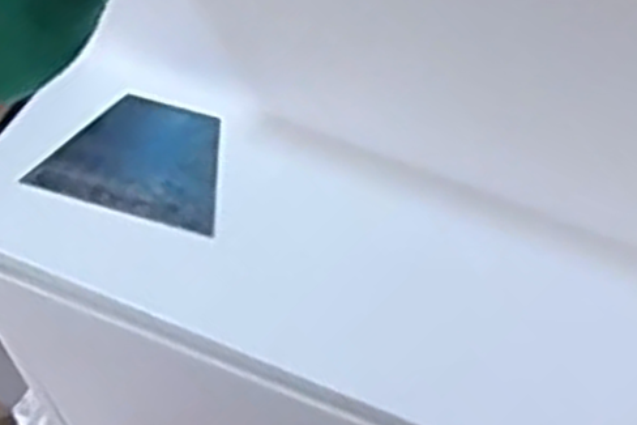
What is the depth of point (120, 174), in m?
0.756
